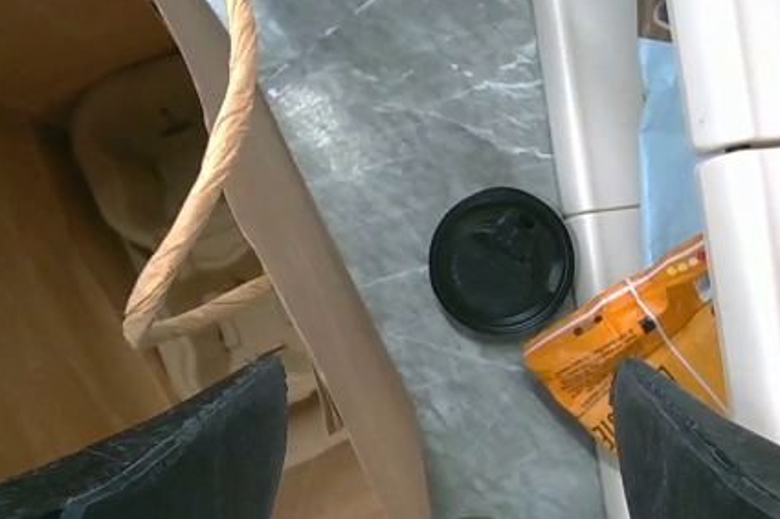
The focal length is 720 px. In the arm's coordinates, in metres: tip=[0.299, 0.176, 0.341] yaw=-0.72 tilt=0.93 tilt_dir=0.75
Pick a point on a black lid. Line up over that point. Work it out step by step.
Black lid: at (503, 252)
Where the gripper would land: (407, 330)
Offset right in the picture ≈ 0.061 m
Offset up in the picture ≈ 0.051 m
Picture right, in the arm's axes = (cos(yaw), sin(yaw)) = (cos(-0.72), sin(-0.72)) = (0.752, -0.659)
Picture up, in the arm's axes = (-sin(yaw), cos(yaw)) = (0.659, 0.752)
Move = offset right × picture right + offset up × picture up = 0.061 × (0.752, -0.659) + 0.051 × (0.659, 0.752) = (0.079, -0.002) m
New position = tip + move = (0.299, 0.176) + (0.079, -0.002) = (0.378, 0.174) m
Length of the move = √(0.079² + (-0.002)²) = 0.079 m
Lined up to begin with (within 0.02 m)? 0.079 ≥ 0.02, so no
